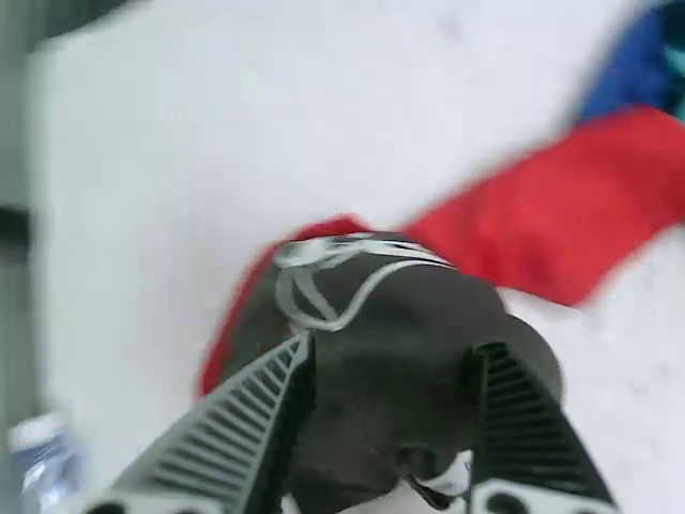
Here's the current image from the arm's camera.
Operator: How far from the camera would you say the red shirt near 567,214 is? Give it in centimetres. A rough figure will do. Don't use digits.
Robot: Twenty-seven centimetres
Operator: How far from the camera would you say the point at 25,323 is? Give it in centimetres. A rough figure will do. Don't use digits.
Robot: Forty-five centimetres
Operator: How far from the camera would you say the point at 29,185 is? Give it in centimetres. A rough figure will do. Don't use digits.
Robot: Forty-seven centimetres
